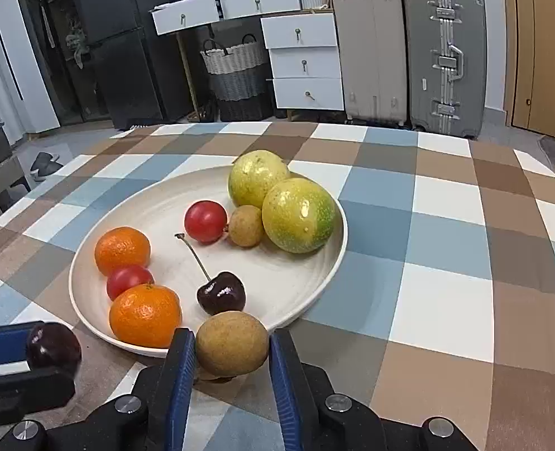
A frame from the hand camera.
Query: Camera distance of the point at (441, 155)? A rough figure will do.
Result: Roughly 38cm
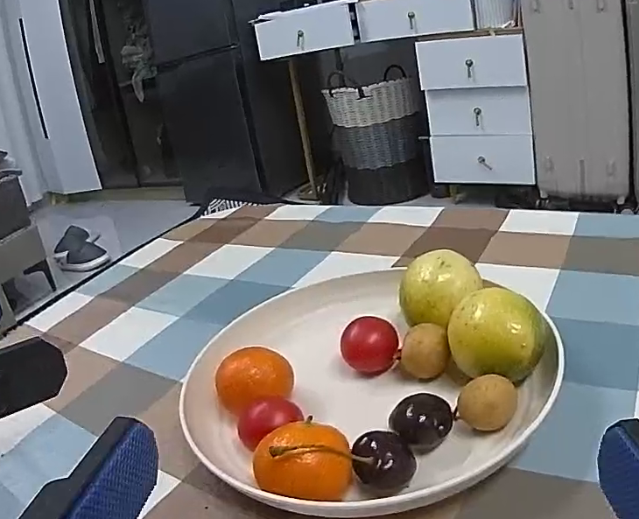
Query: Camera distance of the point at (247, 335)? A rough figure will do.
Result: Roughly 36cm
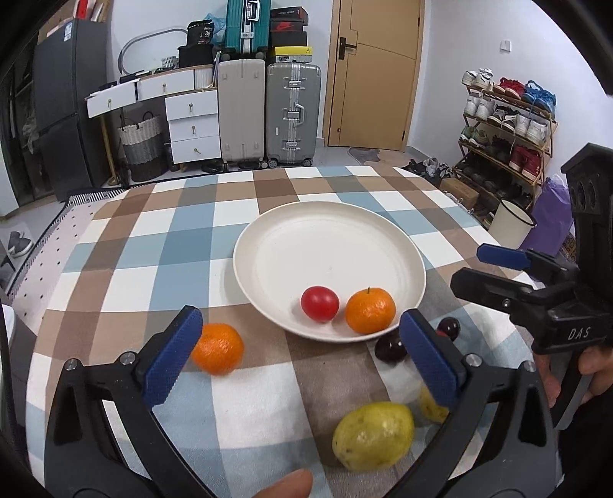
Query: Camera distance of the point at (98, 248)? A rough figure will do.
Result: Roughly 29cm
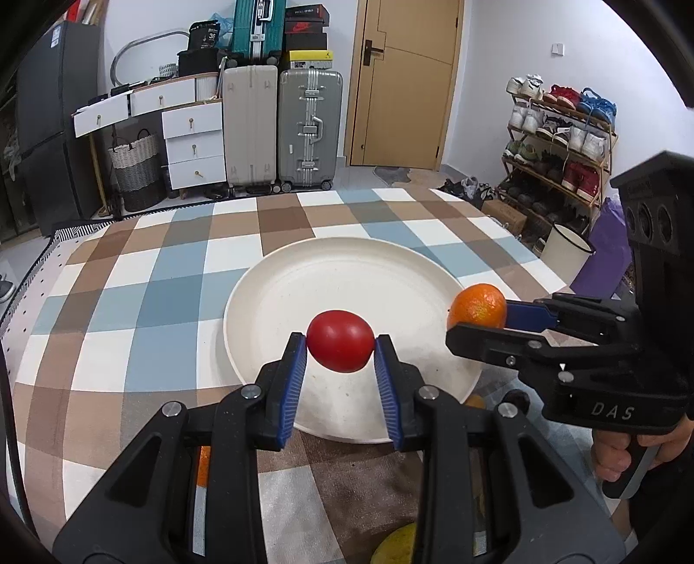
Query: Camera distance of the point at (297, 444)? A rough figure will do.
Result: Roughly 16cm
